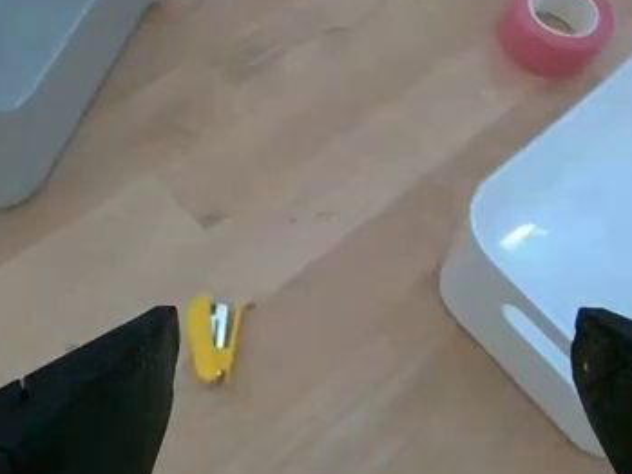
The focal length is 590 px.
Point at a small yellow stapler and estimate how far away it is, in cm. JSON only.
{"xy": [212, 317], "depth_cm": 26.7}
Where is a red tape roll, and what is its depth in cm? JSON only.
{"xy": [555, 28], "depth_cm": 35.7}
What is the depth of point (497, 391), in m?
0.278
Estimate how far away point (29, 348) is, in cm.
26.8
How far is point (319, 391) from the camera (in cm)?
27.1
